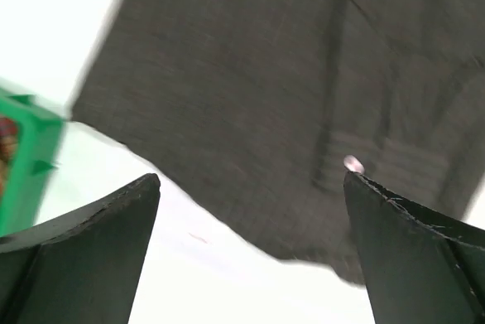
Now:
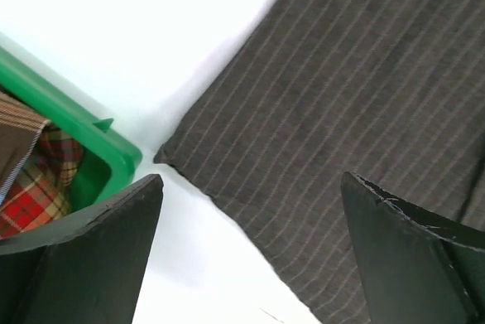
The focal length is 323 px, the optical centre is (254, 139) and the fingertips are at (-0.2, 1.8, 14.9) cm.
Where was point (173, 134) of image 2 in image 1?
[80, 95]
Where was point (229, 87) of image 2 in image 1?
[116, 48]
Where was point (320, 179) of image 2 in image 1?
[207, 109]
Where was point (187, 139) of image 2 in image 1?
[92, 98]
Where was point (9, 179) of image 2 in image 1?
out of view
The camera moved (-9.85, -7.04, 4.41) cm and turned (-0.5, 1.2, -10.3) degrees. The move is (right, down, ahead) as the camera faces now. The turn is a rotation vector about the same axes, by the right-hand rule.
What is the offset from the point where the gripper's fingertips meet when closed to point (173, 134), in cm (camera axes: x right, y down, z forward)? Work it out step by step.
In image 1: (80, 95)
Lens distortion: small
With the camera's turn undone = (80, 95) rotated by (0.5, -1.2, 10.3) degrees = (82, 60)
Parallax in x = 82 − 173 = -91 px
Pixels from centre = 82 − 254 = -172 px
Depth = (focal length × move right − pixels from centre × move ahead) / parallax = (323 × (-9.85) − (-172) × 4.41) / (-91) = (-3181.55 − (-758.52)) / (-91) = -2423.03 / (-91) = 26.6 cm
Right of the camera = (x − centre x) × depth / focal length = (173 − 254) × 26.6 / 323 = -6.7 cm
Down from the camera = (y − centre y) × depth / focal length = (134 − 139) × 26.6 / 323 = -0.4 cm
From the fingertips = (right, down, depth) − fingertips = (-6.7, -0.4, 26.6) − (-0.2, 1.8, 14.9) = (-6.5, -2.2, 11.7) cm
Is that point where the fingertips would close? no
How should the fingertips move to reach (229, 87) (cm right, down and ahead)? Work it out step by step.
In image 1: (116, 48)
Lens distortion: small
With the camera's turn undone = (116, 48) rotated by (0.5, -1.2, 10.3) degrees = (127, 20)
Parallax in x = 127 − 229 = -102 px
Pixels from centre = 127 − 254 = -127 px
Depth = (focal length × move right − pixels from centre × move ahead) / parallax = (323 × (-9.85) − (-127) × 4.41) / (-102) = (-3181.55 − (-560.07)) / (-102) = -2621.48 / (-102) = 25.7 cm
Right of the camera = (x − centre x) × depth / focal length = (229 − 254) × 25.7 / 323 = -2.0 cm
Down from the camera = (y − centre y) × depth / focal length = (87 − 139) × 25.7 / 323 = -4.1 cm
From the fingertips = (right, down, depth) − fingertips = (-2.0, -4.1, 25.7) − (-0.2, 1.8, 14.9) = (-1.8, -5.9, 10.8) cm
Is that point where the fingertips would close? no
